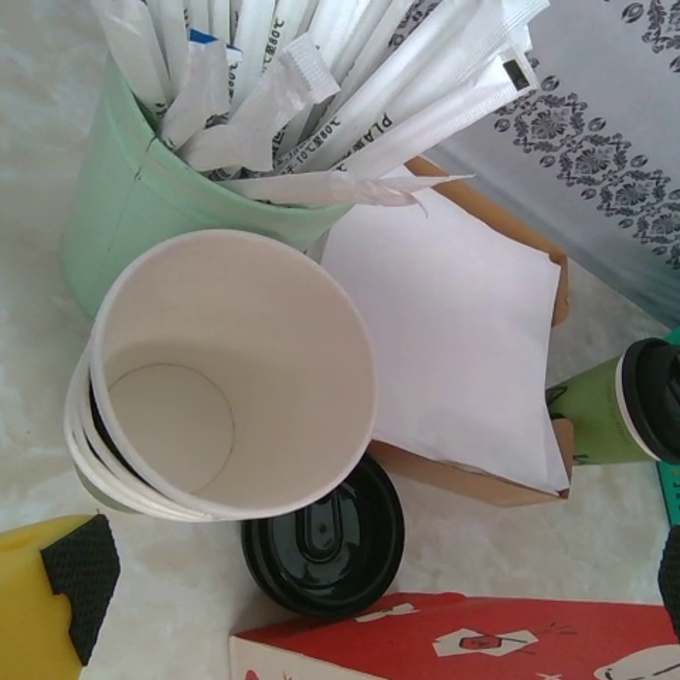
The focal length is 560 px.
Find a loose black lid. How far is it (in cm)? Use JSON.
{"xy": [330, 544], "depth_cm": 30.7}
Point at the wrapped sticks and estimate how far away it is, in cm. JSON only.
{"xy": [310, 85], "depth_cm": 13.6}
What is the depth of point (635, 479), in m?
0.52
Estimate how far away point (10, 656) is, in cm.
7.1
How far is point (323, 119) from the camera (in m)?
0.23
